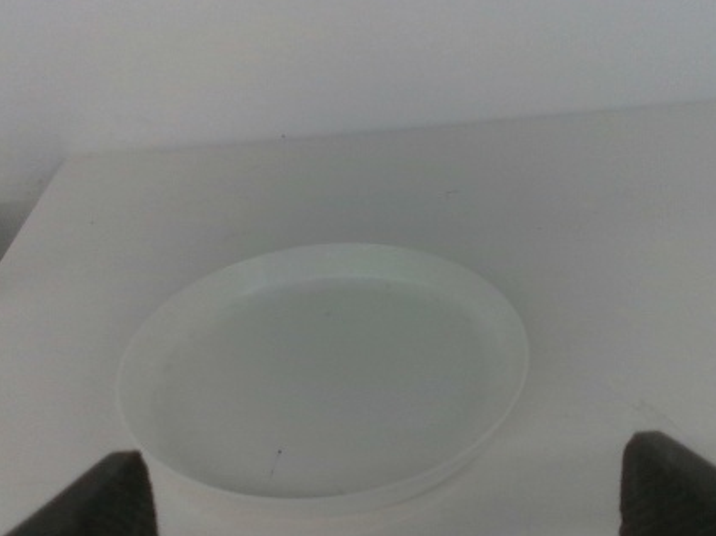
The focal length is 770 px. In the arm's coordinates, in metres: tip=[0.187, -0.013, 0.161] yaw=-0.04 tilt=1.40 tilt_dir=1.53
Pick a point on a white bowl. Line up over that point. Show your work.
White bowl: at (321, 375)
Going straight down, the gripper lands: below the picture
Offset right in the picture ≈ -0.032 m
Offset up in the picture ≈ 0.206 m
Picture right, in the arm's axes = (cos(yaw), sin(yaw)) = (cos(-0.04), sin(-0.04)) = (0.999, -0.040)
Picture up, in the arm's axes = (-sin(yaw), cos(yaw)) = (0.040, 0.999)
Move = offset right × picture right + offset up × picture up = -0.032 × (0.999, -0.040) + 0.206 × (0.040, 0.999) = (-0.024, 0.207) m
New position = tip + move = (0.187, -0.013) + (-0.024, 0.207) = (0.163, 0.194) m
Distance to move = √((-0.024)² + 0.207²) = 0.208 m
Lined up before moving (within 0.02 m)? 0.208 ≥ 0.02, so no
